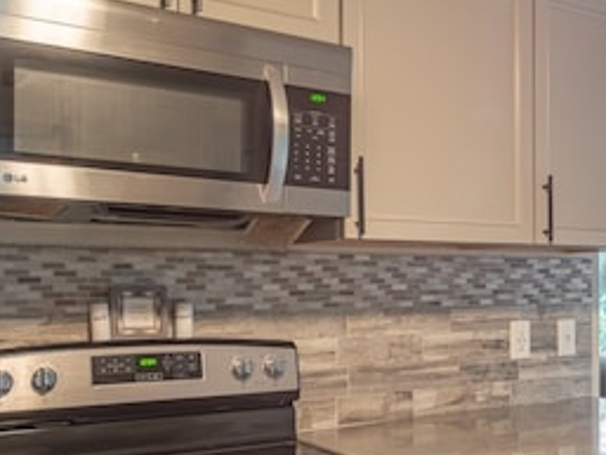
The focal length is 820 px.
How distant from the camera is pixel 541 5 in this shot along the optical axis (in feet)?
6.93

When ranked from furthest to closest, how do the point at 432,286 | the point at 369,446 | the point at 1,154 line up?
1. the point at 432,286
2. the point at 369,446
3. the point at 1,154

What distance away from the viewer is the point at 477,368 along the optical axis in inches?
91.2

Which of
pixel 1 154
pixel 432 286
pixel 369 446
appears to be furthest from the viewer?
pixel 432 286

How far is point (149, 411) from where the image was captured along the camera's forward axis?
5.65 ft

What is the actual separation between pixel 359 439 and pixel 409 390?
312mm

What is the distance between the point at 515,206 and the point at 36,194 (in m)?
1.11

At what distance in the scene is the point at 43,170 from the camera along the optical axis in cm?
151

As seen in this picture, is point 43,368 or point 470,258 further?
point 470,258

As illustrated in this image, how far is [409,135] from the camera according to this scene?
1920mm

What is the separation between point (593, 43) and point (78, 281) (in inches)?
56.4

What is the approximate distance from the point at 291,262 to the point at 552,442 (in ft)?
2.55

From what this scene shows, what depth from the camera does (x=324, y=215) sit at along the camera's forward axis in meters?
1.75

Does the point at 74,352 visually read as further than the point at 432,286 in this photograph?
No

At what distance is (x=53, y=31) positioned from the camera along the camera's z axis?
154cm

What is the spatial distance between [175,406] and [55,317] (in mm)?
325

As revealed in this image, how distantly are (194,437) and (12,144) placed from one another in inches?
26.3

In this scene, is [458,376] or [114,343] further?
[458,376]

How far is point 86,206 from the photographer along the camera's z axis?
163 centimetres

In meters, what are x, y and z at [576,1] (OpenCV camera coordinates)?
(0.73, -0.60, 2.17)

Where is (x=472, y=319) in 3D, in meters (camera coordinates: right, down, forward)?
(0.49, 0.27, 2.33)

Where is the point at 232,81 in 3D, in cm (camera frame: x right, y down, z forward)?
(-13, -28, 168)

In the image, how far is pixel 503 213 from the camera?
201cm
